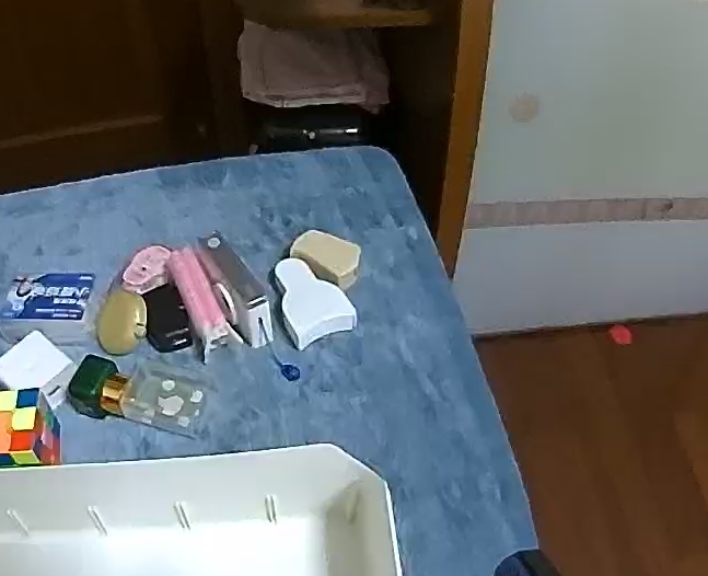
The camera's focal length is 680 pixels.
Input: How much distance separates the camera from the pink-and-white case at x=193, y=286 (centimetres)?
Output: 52.2
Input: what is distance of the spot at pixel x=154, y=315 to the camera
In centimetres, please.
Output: 51.1
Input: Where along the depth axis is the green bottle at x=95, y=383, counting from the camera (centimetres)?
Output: 45.1
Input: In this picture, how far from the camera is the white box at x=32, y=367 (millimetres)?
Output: 463
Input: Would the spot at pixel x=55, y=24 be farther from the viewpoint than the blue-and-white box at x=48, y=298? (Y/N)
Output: Y
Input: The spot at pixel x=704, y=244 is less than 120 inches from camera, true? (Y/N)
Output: Y
